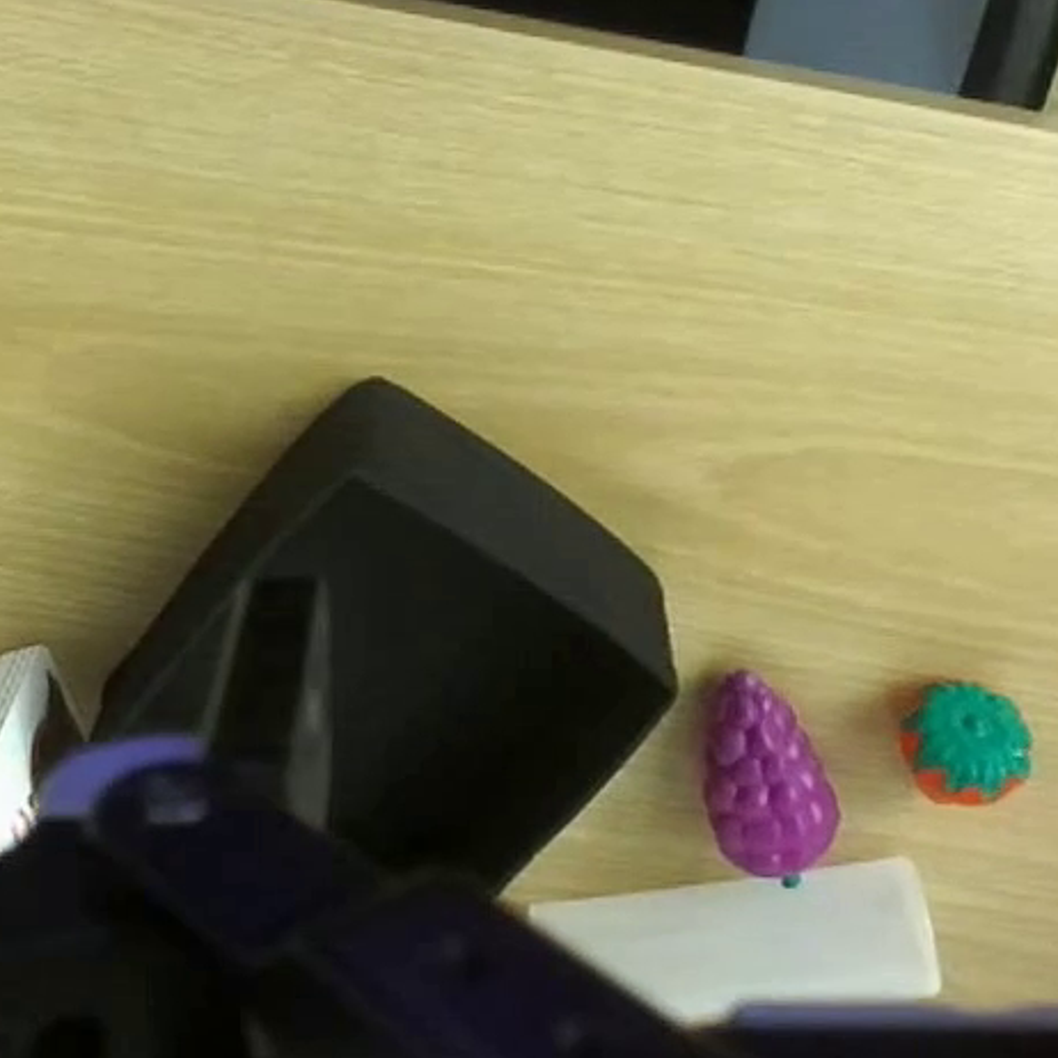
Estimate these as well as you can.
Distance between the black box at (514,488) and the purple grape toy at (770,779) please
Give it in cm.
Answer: 14.2
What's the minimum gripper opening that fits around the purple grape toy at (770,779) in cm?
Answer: 4.4
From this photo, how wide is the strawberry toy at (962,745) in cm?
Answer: 4.7
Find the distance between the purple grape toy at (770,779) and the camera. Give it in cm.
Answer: 59.2
